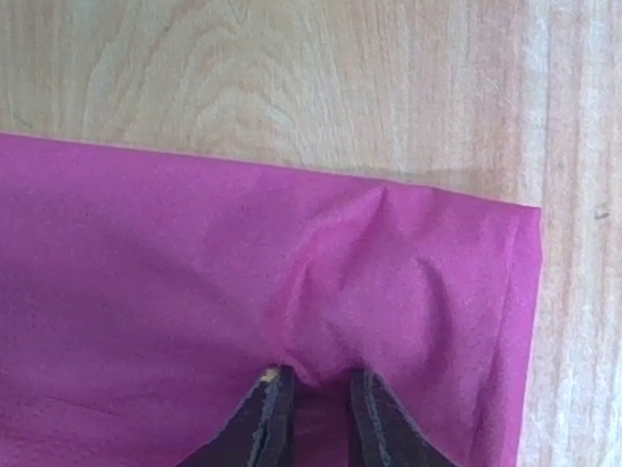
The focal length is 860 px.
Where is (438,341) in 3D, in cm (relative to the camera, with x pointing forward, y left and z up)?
(15.5, -2.3, -2.0)

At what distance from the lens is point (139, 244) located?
0.499 feet

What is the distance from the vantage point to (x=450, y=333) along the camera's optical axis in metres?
0.15

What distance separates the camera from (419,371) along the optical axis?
0.16 meters

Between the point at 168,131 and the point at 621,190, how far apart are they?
82 millimetres

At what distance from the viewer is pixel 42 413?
15.9 cm

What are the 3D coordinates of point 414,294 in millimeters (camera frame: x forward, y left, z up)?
(152, -18, -11)

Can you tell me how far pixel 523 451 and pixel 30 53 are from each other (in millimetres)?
115

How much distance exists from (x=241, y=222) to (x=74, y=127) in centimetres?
3.4

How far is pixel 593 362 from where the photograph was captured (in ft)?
0.52

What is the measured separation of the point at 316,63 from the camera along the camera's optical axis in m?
0.15

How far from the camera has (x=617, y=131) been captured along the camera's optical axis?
15.3 centimetres

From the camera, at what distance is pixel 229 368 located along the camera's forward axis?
0.509 ft

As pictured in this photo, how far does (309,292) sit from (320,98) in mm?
34

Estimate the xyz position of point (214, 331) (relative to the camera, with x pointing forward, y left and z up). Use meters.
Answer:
(0.154, 0.017, -0.018)

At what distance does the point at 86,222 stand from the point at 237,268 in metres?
0.03

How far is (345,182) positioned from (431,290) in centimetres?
2.5

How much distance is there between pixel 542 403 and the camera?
15.8 centimetres
